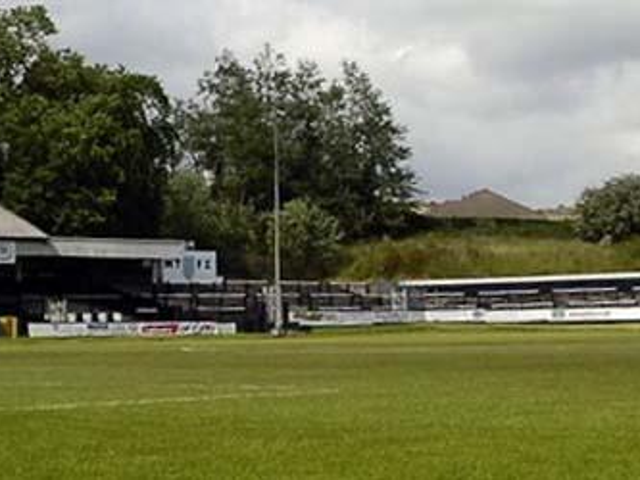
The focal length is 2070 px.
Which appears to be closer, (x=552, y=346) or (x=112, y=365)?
(x=112, y=365)

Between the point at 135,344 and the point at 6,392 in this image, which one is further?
the point at 135,344

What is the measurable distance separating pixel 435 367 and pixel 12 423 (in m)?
15.8

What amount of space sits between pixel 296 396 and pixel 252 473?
9.78m

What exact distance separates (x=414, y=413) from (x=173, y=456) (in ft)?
16.8

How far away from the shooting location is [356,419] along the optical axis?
17560mm

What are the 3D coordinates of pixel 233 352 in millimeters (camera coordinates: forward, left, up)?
(45879, 1906, -2484)

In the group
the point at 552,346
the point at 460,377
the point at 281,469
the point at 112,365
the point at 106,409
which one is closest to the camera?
the point at 281,469

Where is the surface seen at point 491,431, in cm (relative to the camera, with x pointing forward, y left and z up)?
(1591, -128, -144)

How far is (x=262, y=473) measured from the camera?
12.2 m

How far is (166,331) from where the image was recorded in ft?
260

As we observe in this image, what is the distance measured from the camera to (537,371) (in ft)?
99.6

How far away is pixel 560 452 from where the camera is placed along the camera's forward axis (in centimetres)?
1373

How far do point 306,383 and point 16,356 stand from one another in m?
18.9

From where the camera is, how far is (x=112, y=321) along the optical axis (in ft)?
260

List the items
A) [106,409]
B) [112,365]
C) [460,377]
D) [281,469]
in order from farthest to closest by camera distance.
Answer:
1. [112,365]
2. [460,377]
3. [106,409]
4. [281,469]

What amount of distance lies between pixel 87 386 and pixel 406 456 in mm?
11955

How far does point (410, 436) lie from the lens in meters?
15.4

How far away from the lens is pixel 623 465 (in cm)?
1269

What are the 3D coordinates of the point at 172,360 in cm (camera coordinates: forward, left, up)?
(3862, 275, -224)

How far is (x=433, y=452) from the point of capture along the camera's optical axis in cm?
1381

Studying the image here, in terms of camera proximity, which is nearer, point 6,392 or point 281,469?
point 281,469

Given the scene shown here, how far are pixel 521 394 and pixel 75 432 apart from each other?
24.3 ft
